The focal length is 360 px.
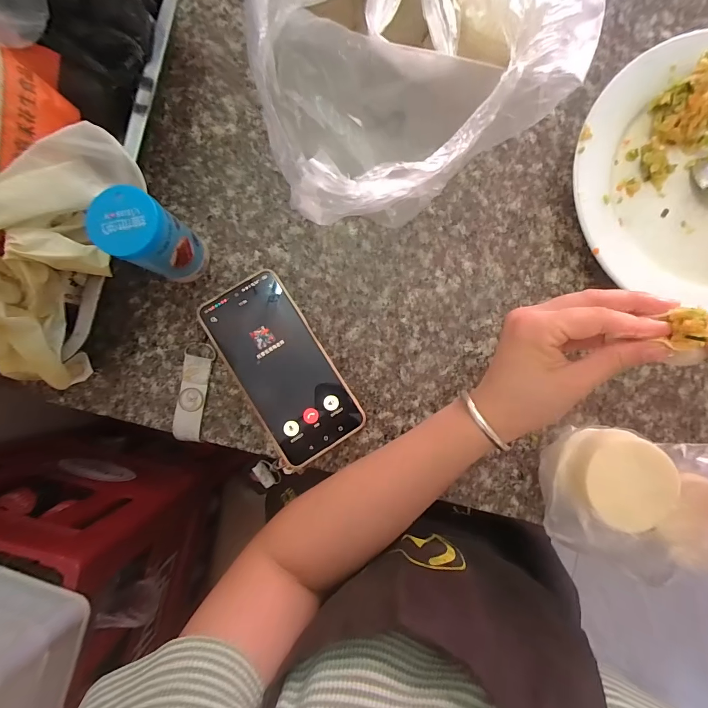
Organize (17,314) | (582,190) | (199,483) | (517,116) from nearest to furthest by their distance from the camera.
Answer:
(517,116)
(17,314)
(582,190)
(199,483)

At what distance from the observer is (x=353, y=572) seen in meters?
0.282

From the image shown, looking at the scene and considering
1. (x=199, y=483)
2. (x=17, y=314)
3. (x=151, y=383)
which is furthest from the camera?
(x=199, y=483)

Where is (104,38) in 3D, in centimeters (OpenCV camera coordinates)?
(-18.7, -23.7, 27.4)

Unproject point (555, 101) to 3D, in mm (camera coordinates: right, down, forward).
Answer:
(119, -149, 216)

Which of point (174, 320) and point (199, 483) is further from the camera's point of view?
point (199, 483)

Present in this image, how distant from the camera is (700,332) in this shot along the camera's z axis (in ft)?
0.643

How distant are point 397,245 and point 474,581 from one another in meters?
0.289

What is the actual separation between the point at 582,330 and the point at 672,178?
21.4 centimetres

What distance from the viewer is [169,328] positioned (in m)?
0.337

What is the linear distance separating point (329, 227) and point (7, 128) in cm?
22.7

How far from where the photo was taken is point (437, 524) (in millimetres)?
414

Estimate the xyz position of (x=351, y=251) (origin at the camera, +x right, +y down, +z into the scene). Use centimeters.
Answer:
(-0.2, -9.3, 33.3)

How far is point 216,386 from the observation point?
0.333 m

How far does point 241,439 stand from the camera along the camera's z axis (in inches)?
13.11

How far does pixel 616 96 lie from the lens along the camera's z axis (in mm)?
304

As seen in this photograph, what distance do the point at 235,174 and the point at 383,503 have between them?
319 millimetres

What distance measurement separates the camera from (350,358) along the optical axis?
1.086ft

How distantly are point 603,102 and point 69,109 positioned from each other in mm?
423

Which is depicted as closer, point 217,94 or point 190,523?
point 217,94

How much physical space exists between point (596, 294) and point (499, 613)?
0.230 m

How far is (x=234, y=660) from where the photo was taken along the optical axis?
8.22 inches

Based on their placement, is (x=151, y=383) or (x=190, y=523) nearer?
(x=151, y=383)
